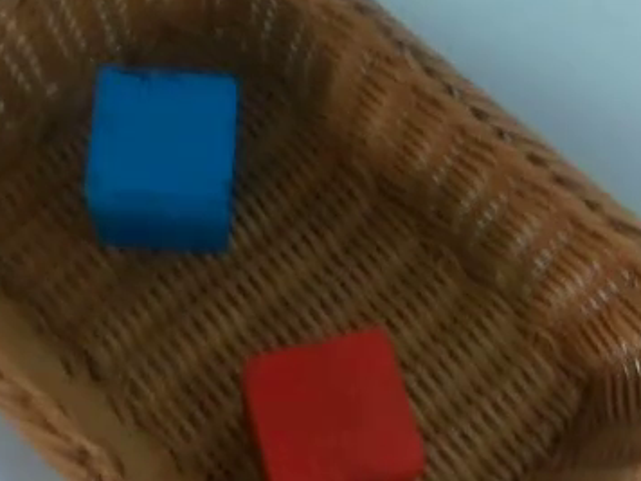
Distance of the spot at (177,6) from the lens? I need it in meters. 0.455 m
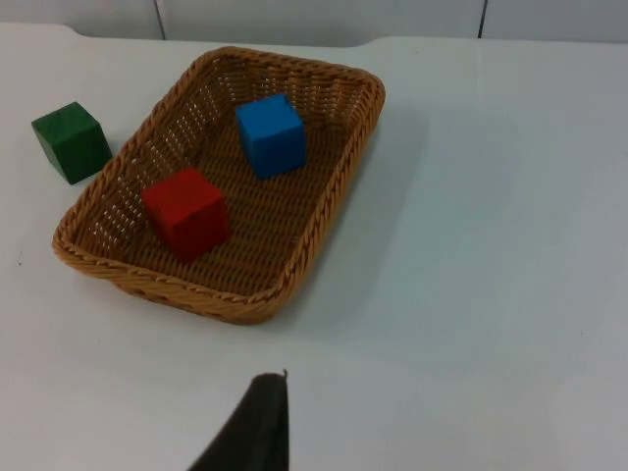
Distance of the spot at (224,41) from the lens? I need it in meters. 0.770 m
